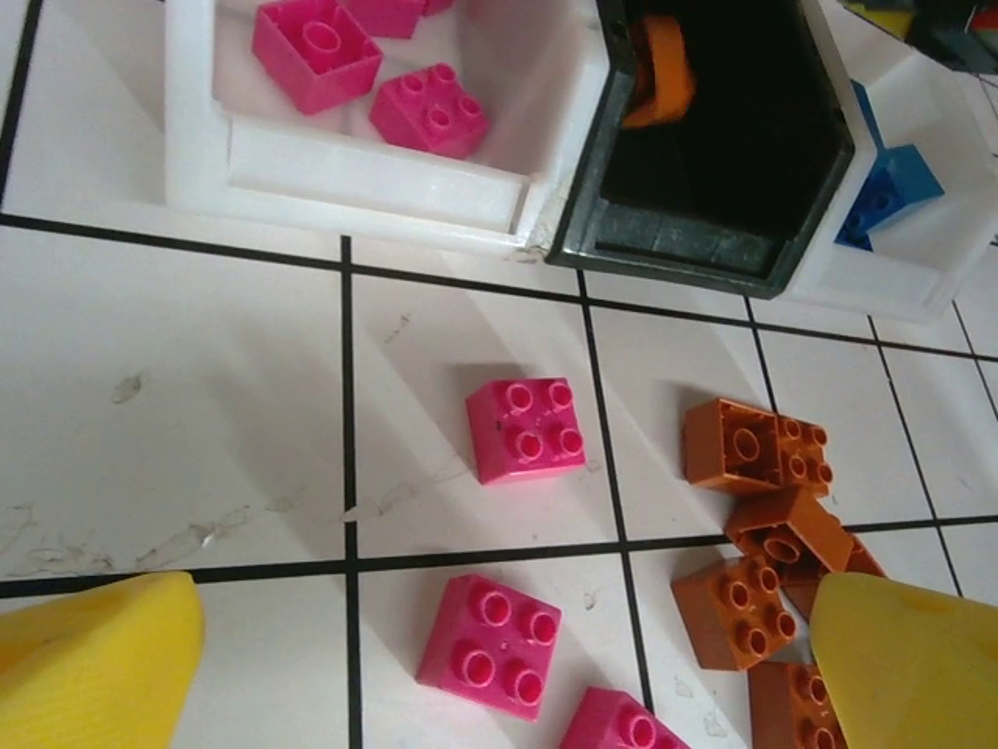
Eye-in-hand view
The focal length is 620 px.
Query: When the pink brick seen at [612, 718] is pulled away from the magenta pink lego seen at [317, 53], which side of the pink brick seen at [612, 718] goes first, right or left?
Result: right
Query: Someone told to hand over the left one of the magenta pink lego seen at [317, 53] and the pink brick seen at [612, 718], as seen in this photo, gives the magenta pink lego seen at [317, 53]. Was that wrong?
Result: no
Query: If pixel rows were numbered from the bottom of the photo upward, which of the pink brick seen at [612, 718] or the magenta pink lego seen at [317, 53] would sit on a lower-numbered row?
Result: the pink brick
